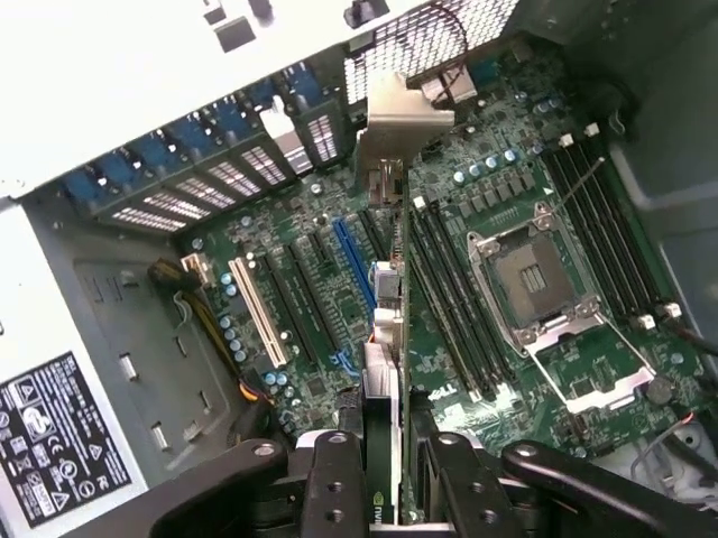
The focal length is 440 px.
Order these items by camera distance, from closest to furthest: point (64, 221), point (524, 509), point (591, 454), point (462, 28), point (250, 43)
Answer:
point (524, 509)
point (250, 43)
point (64, 221)
point (462, 28)
point (591, 454)

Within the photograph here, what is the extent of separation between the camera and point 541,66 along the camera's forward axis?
334 mm

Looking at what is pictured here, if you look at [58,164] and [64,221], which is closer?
[58,164]

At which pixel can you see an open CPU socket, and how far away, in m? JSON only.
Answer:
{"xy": [522, 281], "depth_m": 0.330}

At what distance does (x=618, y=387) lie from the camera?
0.284m

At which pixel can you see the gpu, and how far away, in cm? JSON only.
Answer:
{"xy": [386, 335], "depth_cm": 14.9}

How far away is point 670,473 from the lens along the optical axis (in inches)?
13.53

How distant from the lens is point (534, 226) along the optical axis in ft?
1.083

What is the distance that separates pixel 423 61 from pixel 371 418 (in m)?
0.234

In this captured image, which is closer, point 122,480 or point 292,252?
point 122,480

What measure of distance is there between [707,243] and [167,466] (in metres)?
0.343

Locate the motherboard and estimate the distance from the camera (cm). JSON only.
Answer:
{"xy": [314, 370], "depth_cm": 33.6}

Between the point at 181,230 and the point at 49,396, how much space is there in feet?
0.536

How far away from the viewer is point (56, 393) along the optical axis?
19.4 centimetres

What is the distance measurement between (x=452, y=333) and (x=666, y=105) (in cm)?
19.9

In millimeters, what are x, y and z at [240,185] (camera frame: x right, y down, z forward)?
(-79, -60, 296)

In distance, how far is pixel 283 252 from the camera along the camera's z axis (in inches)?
13.30

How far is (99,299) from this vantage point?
0.221 m

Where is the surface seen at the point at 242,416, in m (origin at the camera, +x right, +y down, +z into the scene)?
(-0.072, 0.089, 0.277)

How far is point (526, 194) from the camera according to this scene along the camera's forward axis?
1.091 feet
